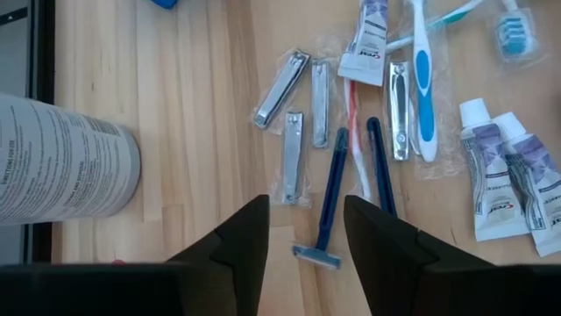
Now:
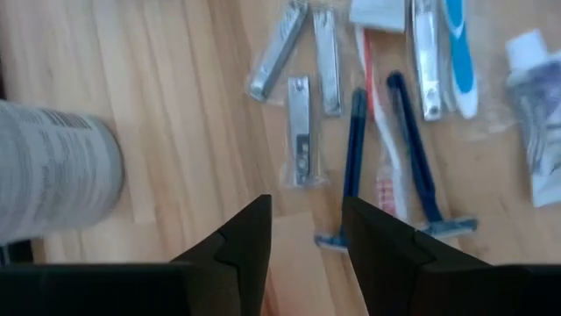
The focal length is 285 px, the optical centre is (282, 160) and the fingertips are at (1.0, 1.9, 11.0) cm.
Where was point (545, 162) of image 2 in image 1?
[484, 204]
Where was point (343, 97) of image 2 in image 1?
[329, 134]
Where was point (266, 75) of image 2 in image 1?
[270, 108]
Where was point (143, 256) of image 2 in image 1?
[145, 253]
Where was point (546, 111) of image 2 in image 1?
[484, 162]
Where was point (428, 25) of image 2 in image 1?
[401, 84]
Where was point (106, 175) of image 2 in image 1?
[126, 175]
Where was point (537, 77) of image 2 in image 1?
[479, 135]
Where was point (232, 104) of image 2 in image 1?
[239, 130]
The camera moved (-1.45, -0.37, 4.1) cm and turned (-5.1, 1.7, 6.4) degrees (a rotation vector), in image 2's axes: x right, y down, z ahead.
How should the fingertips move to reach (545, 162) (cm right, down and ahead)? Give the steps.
Match in image 1: (484, 204)
Lens distortion: small
With the camera's turn undone = (484, 204) rotated by (5.1, -1.7, -6.4) degrees = (473, 156)
Disparity in x = 473 - 545 = -72 px
Pixels from centre = 473 - 282 = 191 px
Depth = (focal length × move right - pixels from centre × move ahead) / disparity = (285 × (-1.45) - 191 × 4.1) / (-72) = (-413.25 - 783.1) / (-72) = -1196.35 / (-72) = 16.6 cm
Right of the camera ≈ 15.5 cm
Down from the camera ≈ 0.1 cm
From the fingertips = (right, down, depth) - fingertips = (15.5, 0.1, 16.6) - (1.0, 1.9, 11.0) = (14.5, -1.8, 5.6) cm
Would closing now pinch that exact spot? no
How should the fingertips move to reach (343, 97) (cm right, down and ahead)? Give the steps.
Match in image 1: (329, 134)
Lens distortion: small
With the camera's turn undone = (329, 134) rotated by (5.1, -1.7, -6.4) degrees = (316, 104)
Disparity in x = 316 - 343 = -27 px
Pixels from centre = 316 - 282 = 34 px
Depth = (focal length × move right - pixels from centre × move ahead) / disparity = (285 × (-1.45) - 34 × 4.1) / (-27) = (-413.25 - 139.4) / (-27) = -552.65 / (-27) = 20.5 cm
Right of the camera = (x - centre x) × depth / focal length = (343 - 282) × 20.5 / 285 = 4.4 cm
Down from the camera = (y - centre y) × depth / focal length = (97 - 160) × 20.5 / 285 = -4.5 cm
From the fingertips = (right, down, depth) - fingertips = (4.4, -4.5, 20.5) - (1.0, 1.9, 11.0) = (3.4, -6.4, 9.5) cm
Would closing now pinch that exact spot? no
